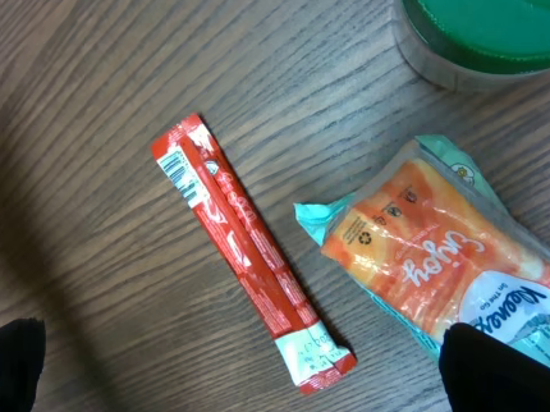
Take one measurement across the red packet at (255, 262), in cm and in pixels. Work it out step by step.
Actual size ≈ 15.6 cm
Edges: (170, 130), (333, 383)
Size in pixels = √((333 − 170)² + (383 − 130)²) = 301 px
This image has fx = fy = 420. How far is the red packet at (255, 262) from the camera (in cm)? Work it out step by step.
Distance = focal length × actual size ÷ size in pixels = 420 × 15.6 ÷ 301 = 21.8 cm
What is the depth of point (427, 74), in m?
0.178
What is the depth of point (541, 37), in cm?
10.3
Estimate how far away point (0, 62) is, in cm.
26.3
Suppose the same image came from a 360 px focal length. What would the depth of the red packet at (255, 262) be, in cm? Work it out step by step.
Distance = focal length × actual size ÷ size in pixels = 360 × 15.6 ÷ 301 = 18.7 cm
